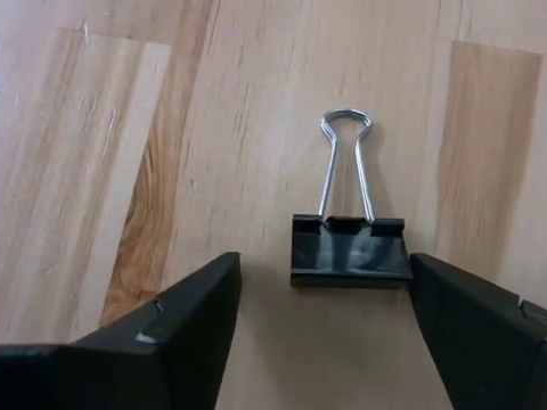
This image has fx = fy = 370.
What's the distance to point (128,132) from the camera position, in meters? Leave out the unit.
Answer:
0.118
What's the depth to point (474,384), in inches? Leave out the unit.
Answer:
2.9
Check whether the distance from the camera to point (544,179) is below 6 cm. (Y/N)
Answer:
N.
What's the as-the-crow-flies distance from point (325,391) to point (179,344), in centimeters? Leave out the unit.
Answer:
5.5
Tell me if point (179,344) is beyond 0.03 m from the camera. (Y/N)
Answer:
Y.
